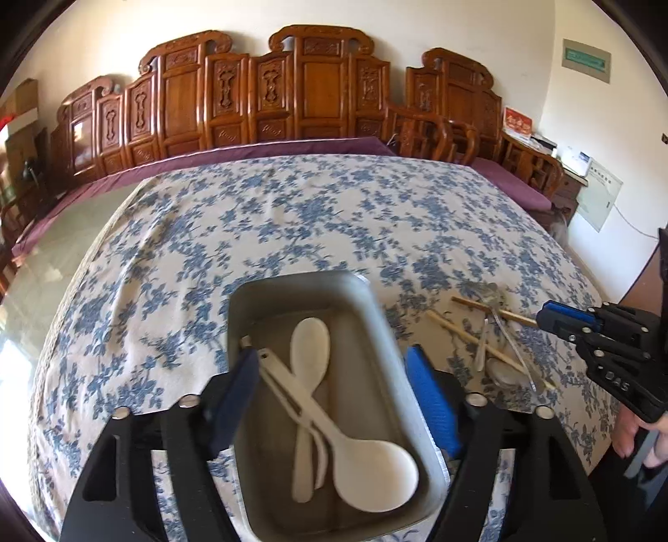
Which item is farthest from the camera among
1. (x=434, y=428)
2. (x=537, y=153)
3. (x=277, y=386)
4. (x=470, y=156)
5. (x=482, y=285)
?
(x=537, y=153)

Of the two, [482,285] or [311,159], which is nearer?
[482,285]

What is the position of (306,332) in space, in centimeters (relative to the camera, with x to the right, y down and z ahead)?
(-2.3, 4.2, 21.7)

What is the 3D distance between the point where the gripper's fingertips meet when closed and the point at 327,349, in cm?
8.5

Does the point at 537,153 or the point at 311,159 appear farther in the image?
the point at 537,153

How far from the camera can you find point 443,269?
1.052 ft

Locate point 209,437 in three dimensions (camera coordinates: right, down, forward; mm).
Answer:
(-38, 46, 61)

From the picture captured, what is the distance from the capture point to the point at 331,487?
5.73 inches

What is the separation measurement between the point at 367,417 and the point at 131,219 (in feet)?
1.67

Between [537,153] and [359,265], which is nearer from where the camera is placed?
[359,265]

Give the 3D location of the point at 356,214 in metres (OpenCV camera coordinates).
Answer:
(0.036, -0.109, 0.397)

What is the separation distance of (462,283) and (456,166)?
556 millimetres

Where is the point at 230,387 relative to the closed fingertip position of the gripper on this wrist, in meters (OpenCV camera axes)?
(-0.037, 0.002, -0.049)

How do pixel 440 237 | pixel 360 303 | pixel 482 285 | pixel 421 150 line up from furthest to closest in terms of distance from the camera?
pixel 421 150
pixel 440 237
pixel 482 285
pixel 360 303

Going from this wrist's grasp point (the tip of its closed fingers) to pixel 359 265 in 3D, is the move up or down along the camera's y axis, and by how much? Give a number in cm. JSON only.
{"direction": "up", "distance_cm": 5.7}

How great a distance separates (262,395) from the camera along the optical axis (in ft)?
0.64

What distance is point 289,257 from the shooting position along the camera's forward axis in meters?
0.32

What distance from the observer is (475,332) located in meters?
0.25

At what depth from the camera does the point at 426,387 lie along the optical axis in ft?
0.29

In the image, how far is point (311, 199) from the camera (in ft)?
1.40

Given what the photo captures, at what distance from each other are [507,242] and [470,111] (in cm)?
126.1

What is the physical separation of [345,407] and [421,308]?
0.14 metres

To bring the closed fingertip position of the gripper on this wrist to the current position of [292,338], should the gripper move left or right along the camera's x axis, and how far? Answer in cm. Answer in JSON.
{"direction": "left", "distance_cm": 3.5}

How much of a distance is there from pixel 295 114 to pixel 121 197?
0.89m

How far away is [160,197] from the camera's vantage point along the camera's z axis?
425mm

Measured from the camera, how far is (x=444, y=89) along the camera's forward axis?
1.02 m

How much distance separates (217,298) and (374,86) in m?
1.28
